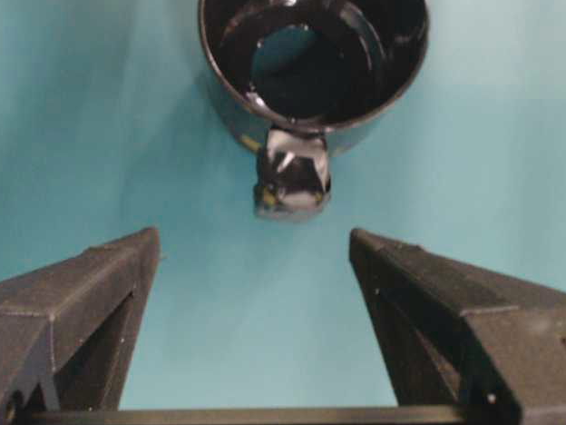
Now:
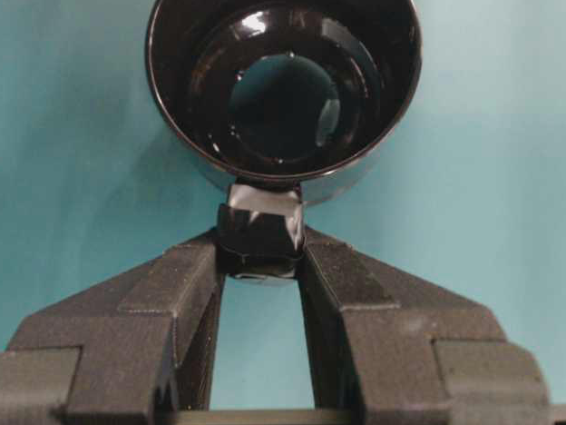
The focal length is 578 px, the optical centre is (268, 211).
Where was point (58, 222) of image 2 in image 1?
[96, 172]
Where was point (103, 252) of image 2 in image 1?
[136, 202]
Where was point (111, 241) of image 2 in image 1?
[143, 192]
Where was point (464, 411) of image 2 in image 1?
on the gripper
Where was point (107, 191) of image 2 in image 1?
[141, 147]
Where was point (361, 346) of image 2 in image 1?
on the gripper
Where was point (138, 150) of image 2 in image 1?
[170, 112]
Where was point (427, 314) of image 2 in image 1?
on the gripper
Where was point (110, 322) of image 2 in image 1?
on the gripper
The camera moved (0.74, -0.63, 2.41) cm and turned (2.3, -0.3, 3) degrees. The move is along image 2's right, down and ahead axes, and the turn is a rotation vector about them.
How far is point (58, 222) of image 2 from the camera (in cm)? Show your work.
Same point in image 1: (96, 172)
Lens distortion: small
With the camera's turn undone = (96, 172) rotated by (-2.3, 0.3, -3) degrees = (98, 204)
Disparity in x = 98 - 58 = 40 px
Pixels from centre = 98 - 268 = -170 px
Depth = (focal length × move right - pixels from centre × move ahead) / disparity = (578 × 0.74 - (-170) × 2.41) / 40 = (427.72 - (-409.7)) / 40 = 837.42 / 40 = 20.9 cm
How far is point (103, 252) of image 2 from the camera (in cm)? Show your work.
Same point in image 1: (136, 202)
Lens distortion: small
With the camera's turn undone = (136, 202) rotated by (-2.3, 0.3, -3) degrees = (139, 232)
Disparity in x = 139 - 103 = 36 px
Pixels from centre = 139 - 268 = -129 px
Depth = (focal length × move right - pixels from centre × move ahead) / disparity = (578 × 0.74 - (-129) × 2.41) / 36 = (427.72 - (-310.89)) / 36 = 738.61 / 36 = 20.5 cm
